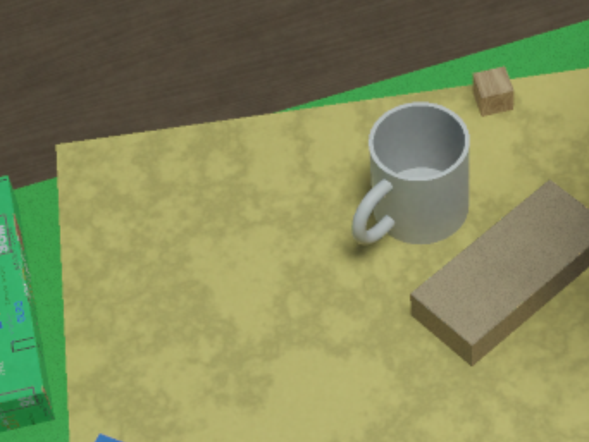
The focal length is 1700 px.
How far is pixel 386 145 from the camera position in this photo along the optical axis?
48.15 inches

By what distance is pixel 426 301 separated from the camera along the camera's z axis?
3.808ft

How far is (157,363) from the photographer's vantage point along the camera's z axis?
118.2cm

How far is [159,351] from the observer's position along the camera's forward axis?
3.898ft

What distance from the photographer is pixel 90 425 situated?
3.797 ft

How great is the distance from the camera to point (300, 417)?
3.768 ft

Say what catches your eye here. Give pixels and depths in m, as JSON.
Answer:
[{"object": "box", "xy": [0, 306], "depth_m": 1.177}]

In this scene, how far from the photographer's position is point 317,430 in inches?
44.93

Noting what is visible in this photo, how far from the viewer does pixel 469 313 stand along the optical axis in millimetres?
1152
